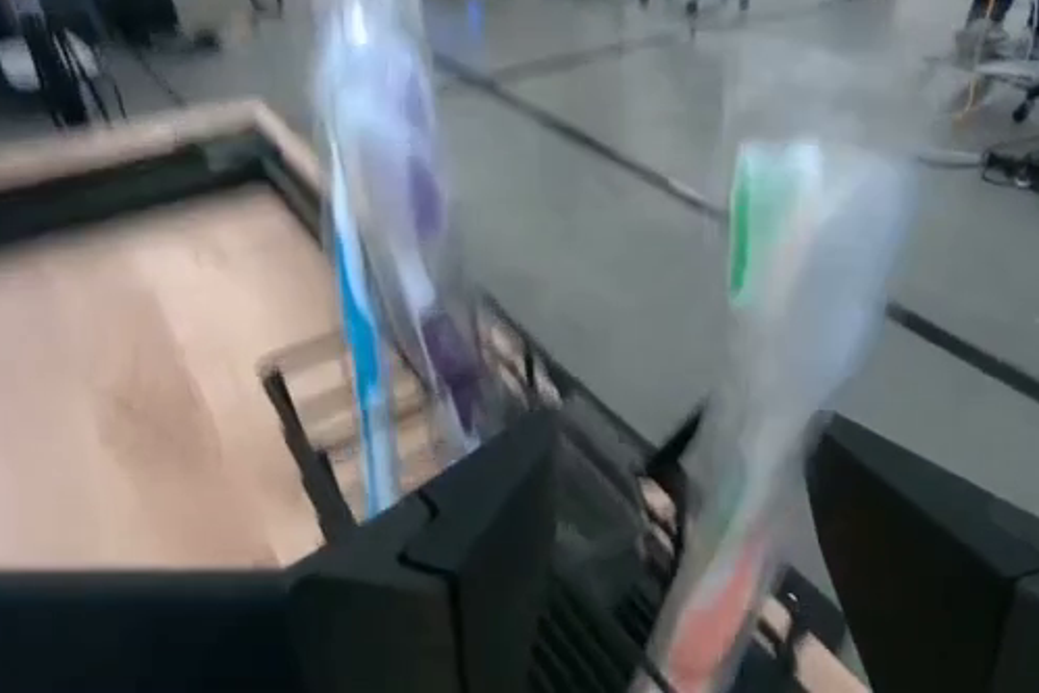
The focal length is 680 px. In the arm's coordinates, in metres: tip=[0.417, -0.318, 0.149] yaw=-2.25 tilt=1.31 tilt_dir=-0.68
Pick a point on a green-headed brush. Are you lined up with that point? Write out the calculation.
Green-headed brush: at (754, 488)
Where the gripper would land if lowered vertically: (665, 630)
Offset right in the picture ~ 0.018 m
Offset up in the picture ~ 0.012 m
Picture right, in the arm's axes = (cos(yaw), sin(yaw)) = (cos(-2.25), sin(-2.25)) = (-0.628, -0.778)
Picture up, in the arm's axes = (-sin(yaw), cos(yaw)) = (0.778, -0.628)
Move = offset right * picture right + offset up * picture up = 0.018 * (-0.628, -0.778) + 0.012 * (0.778, -0.628) = (-0.002, -0.022) m
New position = tip + move = (0.417, -0.318) + (-0.002, -0.022) = (0.415, -0.340) m
Distance to move = sqrt((-0.002)**2 + (-0.022)**2) = 0.022 m
Lined up (within 0.02 m)? 0.022 >= 0.02, so no
